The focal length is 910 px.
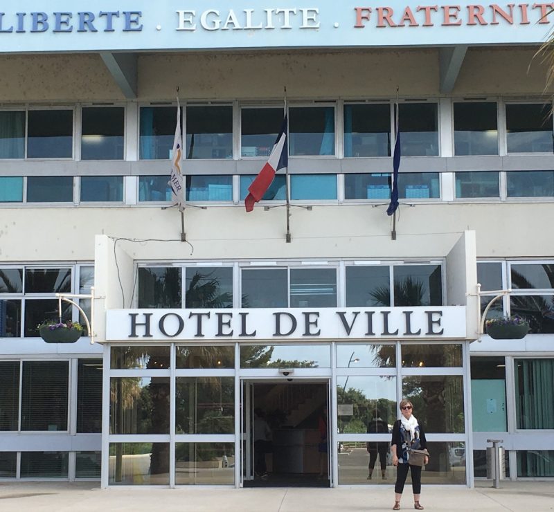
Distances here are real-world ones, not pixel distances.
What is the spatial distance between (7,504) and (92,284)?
5.40 meters

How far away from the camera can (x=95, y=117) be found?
1848 cm

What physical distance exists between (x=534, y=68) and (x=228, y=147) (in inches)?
246

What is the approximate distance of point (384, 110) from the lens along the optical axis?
1825 centimetres

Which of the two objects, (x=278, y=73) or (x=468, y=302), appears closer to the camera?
(x=468, y=302)

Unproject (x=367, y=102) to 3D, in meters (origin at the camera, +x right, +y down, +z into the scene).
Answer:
(1.82, -3.10, 18.25)

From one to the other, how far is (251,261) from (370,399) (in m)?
3.74

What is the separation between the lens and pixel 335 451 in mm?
15508

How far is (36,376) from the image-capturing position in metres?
18.1

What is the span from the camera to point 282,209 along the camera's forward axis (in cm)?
1783

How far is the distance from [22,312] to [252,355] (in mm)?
5177

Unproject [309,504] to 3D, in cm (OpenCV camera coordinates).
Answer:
(48, 369, 1349)

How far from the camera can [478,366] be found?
17.8 m

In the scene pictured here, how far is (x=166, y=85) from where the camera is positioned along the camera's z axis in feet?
60.0

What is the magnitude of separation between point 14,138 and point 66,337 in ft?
17.1

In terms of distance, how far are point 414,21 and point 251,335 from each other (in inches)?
250

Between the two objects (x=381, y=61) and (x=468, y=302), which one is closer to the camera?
(x=468, y=302)

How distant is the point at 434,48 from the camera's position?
1766cm

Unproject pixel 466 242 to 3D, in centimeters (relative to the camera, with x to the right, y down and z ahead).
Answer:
(323, -23, 1548)

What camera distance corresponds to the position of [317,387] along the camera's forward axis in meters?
21.6
